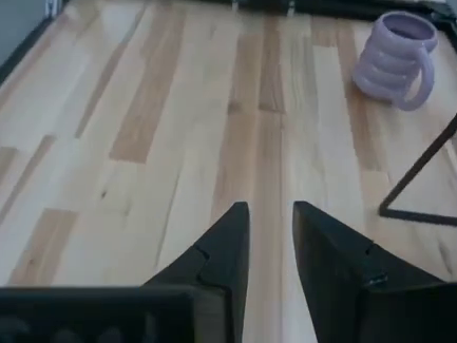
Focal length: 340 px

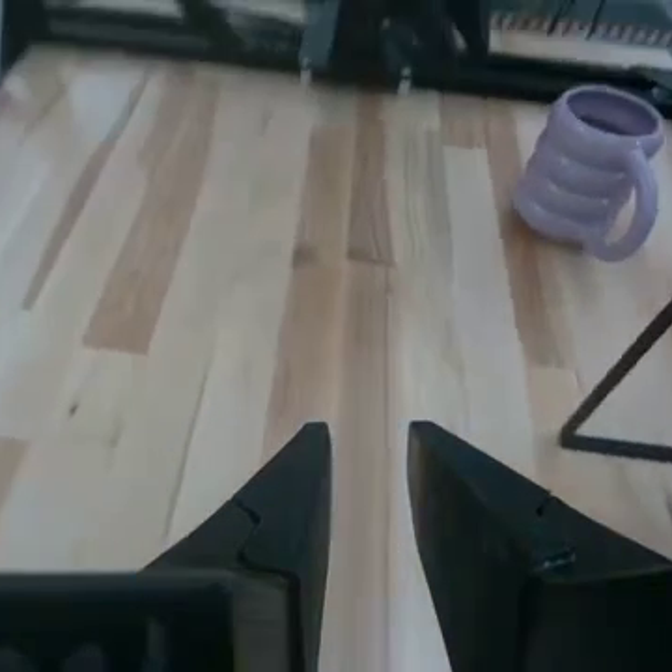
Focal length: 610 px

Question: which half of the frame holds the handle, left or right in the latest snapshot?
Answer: right

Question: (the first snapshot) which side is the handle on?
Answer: right

